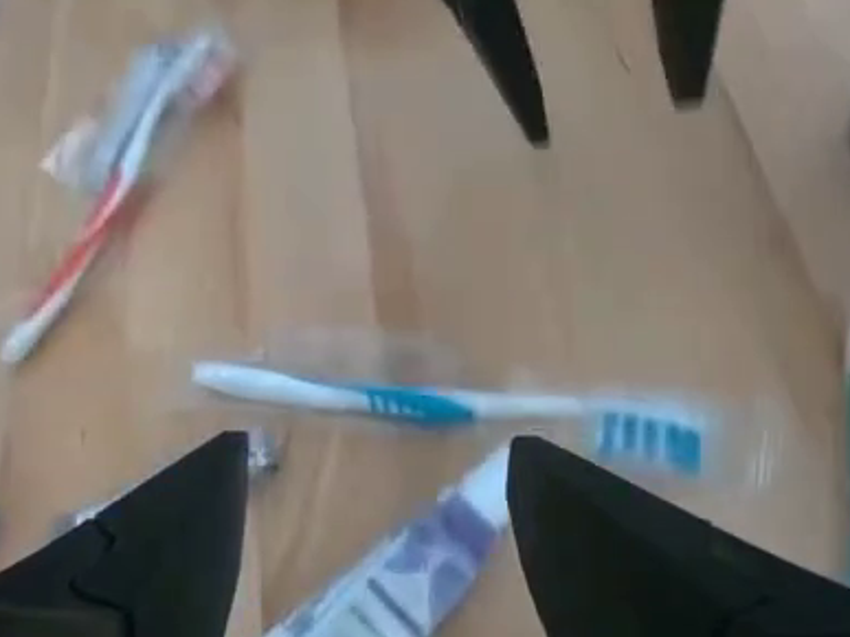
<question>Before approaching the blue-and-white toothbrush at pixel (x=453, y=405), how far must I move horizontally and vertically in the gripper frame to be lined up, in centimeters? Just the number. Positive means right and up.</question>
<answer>2.8, -4.0</answer>
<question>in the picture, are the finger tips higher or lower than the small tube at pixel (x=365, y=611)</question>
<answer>higher</answer>
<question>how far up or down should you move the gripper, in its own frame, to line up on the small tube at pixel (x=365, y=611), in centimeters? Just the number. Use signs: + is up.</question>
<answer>-8.2</answer>
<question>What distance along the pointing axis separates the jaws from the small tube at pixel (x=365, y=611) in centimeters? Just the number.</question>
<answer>6.0</answer>
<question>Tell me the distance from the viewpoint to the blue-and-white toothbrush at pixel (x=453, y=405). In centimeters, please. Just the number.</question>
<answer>21.8</answer>
